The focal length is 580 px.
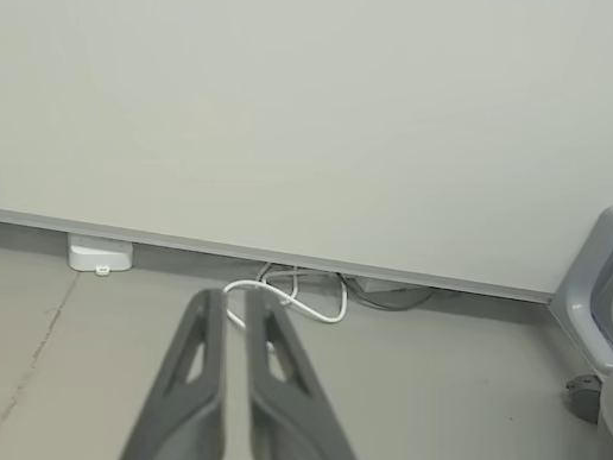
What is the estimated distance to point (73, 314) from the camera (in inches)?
29.67

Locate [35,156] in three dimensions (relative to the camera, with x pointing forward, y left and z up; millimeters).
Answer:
(752, 362, 99)

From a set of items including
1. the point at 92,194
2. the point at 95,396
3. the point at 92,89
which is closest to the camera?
the point at 95,396

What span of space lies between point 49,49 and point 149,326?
37.3 cm

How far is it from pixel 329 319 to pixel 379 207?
0.19m

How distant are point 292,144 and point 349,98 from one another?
0.304 ft

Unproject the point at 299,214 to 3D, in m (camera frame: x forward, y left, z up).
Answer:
(0.825, 0.010, 0.021)

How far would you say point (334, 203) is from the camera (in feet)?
2.69

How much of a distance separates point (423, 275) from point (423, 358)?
12.6 centimetres

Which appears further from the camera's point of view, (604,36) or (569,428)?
(569,428)

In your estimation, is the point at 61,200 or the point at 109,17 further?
the point at 61,200

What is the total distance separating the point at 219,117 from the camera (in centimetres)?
74.3

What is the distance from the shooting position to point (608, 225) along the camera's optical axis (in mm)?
862

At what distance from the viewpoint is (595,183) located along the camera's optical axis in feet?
2.73

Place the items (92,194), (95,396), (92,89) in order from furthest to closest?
(92,194) → (92,89) → (95,396)

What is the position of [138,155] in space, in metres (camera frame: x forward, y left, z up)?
(0.762, 0.223, 0.100)

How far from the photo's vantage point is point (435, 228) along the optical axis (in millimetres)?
853

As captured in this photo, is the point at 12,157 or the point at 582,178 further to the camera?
the point at 582,178

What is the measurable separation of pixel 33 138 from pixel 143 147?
0.471 ft

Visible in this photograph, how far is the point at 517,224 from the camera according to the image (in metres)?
0.86

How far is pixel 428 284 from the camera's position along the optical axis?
2.976 ft

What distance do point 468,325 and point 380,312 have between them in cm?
14.7

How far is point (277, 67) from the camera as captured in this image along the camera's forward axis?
715 mm
